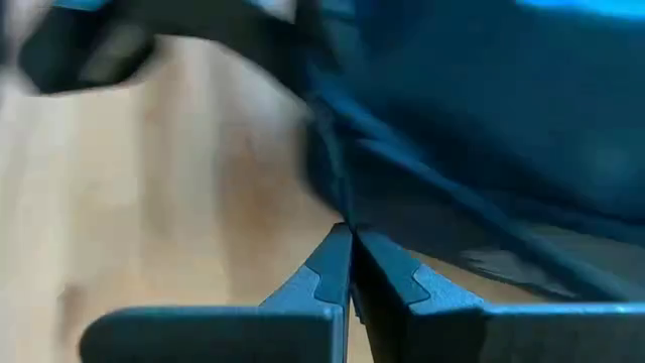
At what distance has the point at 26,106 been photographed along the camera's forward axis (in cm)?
22.0

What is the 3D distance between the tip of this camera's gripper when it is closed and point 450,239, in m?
0.089

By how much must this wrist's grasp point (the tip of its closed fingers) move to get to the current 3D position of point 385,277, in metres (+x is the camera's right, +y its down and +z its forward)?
(0.003, 0.002, -0.040)

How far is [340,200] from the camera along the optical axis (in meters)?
0.187

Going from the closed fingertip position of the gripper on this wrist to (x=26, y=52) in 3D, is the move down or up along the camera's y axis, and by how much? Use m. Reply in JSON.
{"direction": "up", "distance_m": 0.068}

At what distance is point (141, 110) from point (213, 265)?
4.69 inches

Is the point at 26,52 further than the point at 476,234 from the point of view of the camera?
No

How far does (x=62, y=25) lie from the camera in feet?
0.402

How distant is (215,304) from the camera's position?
16.9 centimetres

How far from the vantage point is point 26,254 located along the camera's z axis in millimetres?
179

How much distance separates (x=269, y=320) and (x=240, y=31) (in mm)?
106

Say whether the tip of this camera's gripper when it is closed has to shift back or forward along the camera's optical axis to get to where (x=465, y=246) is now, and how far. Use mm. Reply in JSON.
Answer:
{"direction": "forward", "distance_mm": 66}

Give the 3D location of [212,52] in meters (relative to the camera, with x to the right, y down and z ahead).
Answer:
(-0.080, -0.094, 0.236)

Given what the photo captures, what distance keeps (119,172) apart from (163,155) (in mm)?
28

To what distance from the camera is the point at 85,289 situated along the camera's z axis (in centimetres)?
17.2

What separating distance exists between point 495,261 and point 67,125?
276mm

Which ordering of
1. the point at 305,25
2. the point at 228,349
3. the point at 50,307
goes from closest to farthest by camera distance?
the point at 228,349 < the point at 305,25 < the point at 50,307

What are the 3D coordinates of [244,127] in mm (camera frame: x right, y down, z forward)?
(-50, -36, 210)

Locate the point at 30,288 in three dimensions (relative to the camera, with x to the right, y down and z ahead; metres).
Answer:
(-0.155, 0.056, 0.172)

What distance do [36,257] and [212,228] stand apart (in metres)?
0.097

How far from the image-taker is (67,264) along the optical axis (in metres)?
0.177

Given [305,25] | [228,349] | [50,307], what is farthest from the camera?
[50,307]

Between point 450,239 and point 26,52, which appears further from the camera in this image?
point 450,239

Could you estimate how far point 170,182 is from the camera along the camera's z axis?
0.642 ft

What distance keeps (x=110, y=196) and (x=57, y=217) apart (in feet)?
0.100

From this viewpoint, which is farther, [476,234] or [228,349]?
[476,234]

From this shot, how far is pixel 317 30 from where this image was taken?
0.115 metres
